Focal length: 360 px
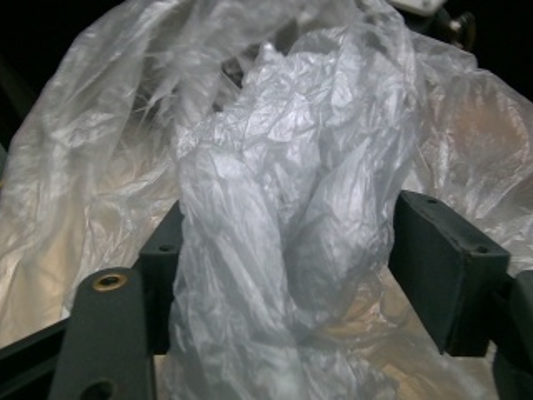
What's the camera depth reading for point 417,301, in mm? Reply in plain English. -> The camera sees point 417,301 at a depth of 92 millimeters.
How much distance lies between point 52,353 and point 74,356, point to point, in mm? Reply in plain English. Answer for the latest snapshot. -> distance from point 52,353 to point 74,356 is roughly 19 millimeters
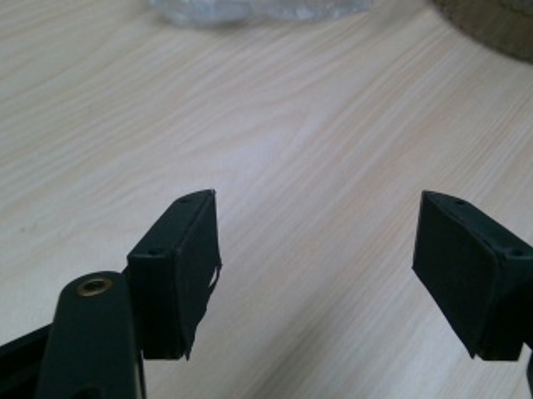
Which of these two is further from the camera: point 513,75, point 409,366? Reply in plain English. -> Out of point 513,75 and point 409,366, the one further from the camera is point 513,75.
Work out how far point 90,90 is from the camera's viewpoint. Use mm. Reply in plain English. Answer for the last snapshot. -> Point 90,90 sits 208 millimeters from the camera.
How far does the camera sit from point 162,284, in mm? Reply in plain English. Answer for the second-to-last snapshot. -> Point 162,284 has a depth from the camera of 76 millimeters.
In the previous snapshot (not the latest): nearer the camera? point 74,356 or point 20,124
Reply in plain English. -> Looking at point 74,356 and point 20,124, the camera sits closer to point 74,356.
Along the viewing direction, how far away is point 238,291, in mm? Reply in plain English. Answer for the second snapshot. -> Seen from the camera, point 238,291 lies at a depth of 152 millimeters.
